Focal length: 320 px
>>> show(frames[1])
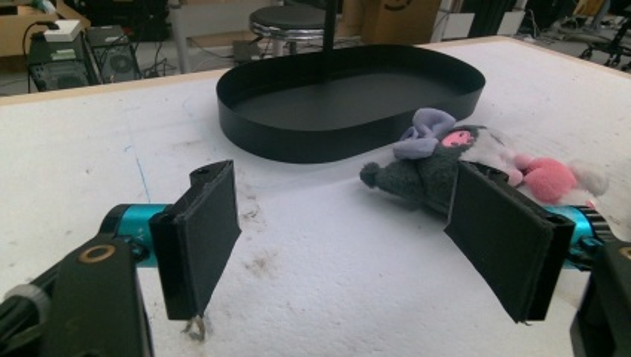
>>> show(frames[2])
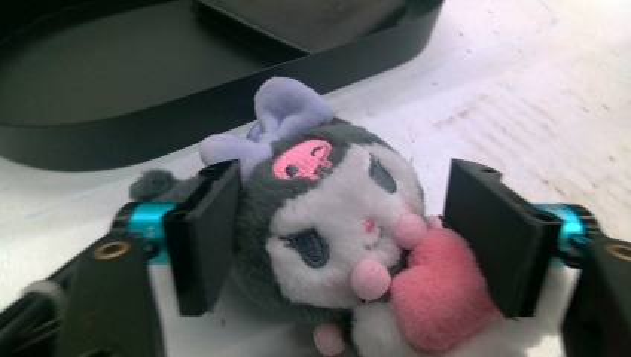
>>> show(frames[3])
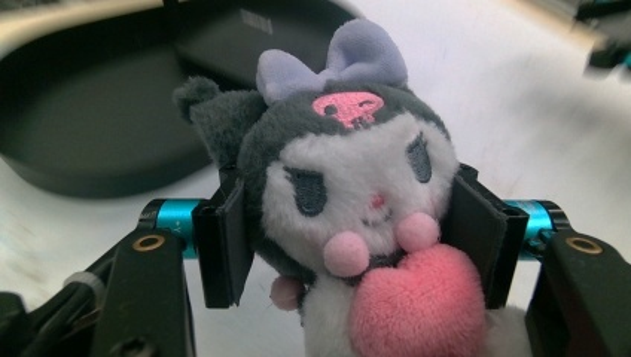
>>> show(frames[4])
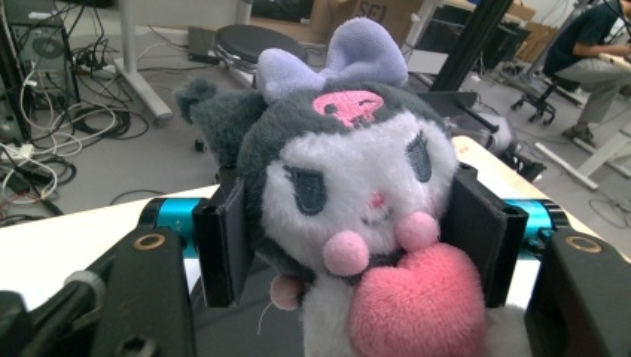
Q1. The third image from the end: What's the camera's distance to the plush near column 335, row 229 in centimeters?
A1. 8.8 cm

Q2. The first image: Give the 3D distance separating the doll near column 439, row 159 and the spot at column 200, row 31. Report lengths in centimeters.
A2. 176.8 cm

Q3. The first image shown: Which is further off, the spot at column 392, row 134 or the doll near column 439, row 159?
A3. the spot at column 392, row 134

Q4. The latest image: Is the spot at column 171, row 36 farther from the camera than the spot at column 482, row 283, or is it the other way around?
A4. the spot at column 171, row 36

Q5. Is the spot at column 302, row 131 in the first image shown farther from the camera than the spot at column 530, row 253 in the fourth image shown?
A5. yes

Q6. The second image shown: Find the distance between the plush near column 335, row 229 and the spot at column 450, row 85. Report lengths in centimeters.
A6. 15.4 cm

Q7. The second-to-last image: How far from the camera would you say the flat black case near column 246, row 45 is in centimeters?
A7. 30.4 cm

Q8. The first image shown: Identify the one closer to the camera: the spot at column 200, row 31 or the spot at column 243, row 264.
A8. the spot at column 243, row 264

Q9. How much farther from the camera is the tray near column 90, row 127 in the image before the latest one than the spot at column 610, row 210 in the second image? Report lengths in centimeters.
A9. 6.6 cm

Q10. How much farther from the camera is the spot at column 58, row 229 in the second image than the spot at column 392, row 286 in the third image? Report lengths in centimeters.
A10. 5.9 cm

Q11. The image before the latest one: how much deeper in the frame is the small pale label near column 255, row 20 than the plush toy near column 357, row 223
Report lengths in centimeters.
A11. 24.5 cm

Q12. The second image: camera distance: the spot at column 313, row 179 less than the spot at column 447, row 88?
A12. yes

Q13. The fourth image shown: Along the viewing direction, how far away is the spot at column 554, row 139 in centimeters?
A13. 280.6 cm

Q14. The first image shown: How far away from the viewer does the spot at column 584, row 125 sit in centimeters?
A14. 34.6 cm

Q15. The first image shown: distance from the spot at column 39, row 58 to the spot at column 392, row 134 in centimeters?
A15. 136.7 cm

